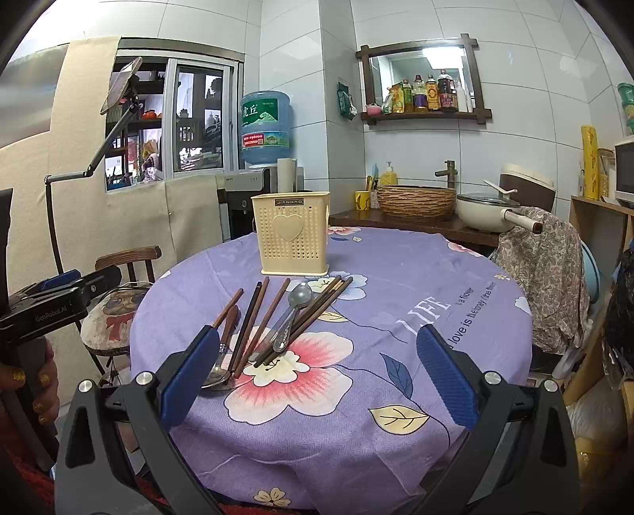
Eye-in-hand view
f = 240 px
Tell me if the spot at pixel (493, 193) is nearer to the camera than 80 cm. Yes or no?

no

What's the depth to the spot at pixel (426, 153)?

118.5 cm

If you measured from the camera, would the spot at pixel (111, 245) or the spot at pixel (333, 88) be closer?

the spot at pixel (111, 245)

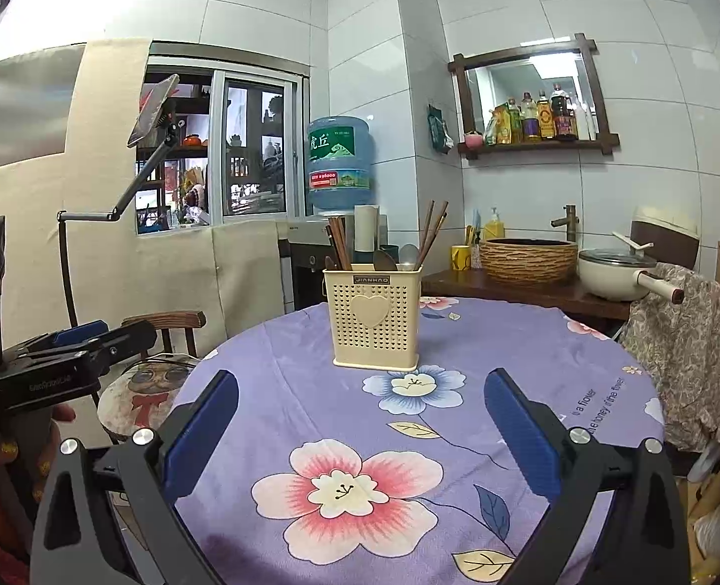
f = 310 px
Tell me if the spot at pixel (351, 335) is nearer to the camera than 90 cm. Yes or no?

yes

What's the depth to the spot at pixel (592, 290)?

72.8 cm

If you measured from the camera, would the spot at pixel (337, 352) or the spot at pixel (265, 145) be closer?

the spot at pixel (337, 352)

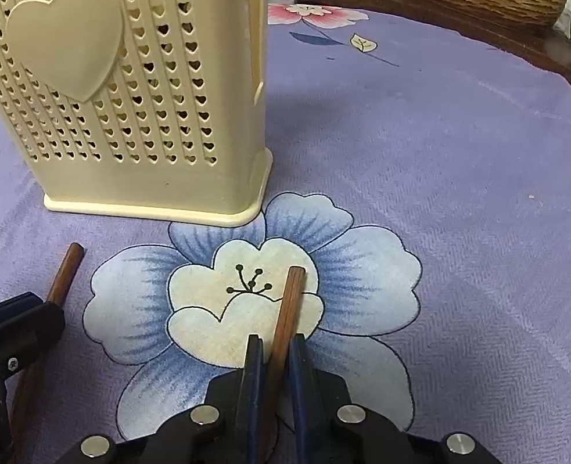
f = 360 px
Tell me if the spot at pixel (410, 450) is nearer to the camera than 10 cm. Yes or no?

yes

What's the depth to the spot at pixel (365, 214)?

17.2 cm

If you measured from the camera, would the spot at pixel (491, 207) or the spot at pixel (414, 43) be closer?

the spot at pixel (491, 207)

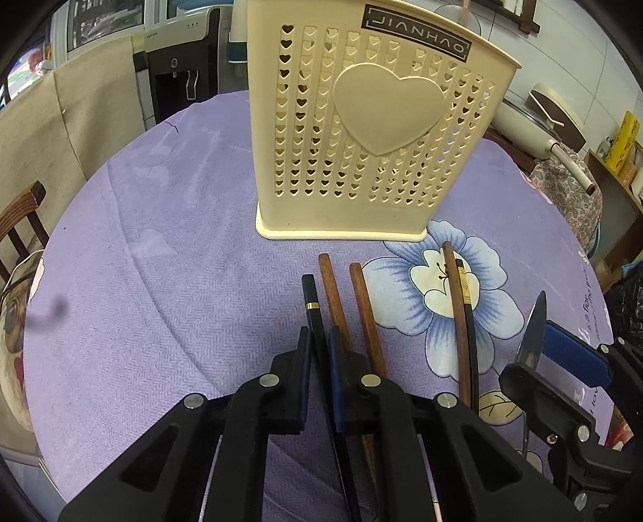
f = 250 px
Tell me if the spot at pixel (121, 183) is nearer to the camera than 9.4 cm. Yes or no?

no

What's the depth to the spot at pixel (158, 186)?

18.9 cm

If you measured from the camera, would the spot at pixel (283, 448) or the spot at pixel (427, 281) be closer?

the spot at pixel (283, 448)

